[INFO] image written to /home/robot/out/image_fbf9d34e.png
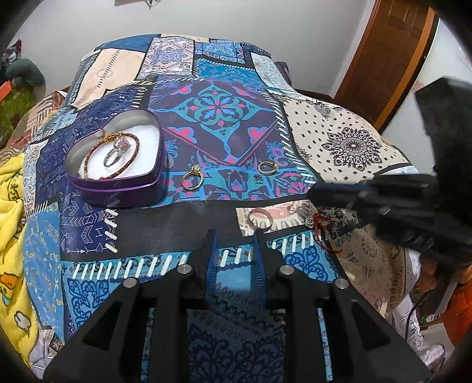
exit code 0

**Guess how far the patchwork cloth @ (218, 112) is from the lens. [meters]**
0.217

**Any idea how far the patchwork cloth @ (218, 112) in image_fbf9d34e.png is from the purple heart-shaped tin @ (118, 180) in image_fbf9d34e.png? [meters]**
0.156

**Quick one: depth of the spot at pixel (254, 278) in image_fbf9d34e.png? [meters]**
0.114

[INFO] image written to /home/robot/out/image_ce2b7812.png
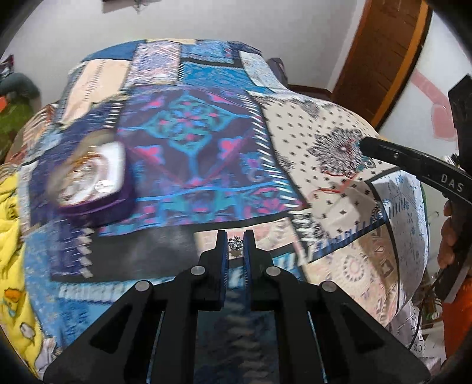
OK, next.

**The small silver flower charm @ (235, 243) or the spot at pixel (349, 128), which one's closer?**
small silver flower charm @ (235, 243)

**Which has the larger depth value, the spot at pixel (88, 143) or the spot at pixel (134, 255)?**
spot at pixel (88, 143)

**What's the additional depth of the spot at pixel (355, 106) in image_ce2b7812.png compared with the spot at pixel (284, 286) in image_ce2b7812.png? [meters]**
1.402

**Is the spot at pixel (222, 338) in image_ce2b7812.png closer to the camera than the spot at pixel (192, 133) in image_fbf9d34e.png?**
yes

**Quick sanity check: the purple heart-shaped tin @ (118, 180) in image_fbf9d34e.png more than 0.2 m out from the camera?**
no

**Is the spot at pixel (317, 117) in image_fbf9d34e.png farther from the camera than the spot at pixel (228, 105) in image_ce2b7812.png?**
yes

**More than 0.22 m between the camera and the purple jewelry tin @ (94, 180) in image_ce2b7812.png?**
no

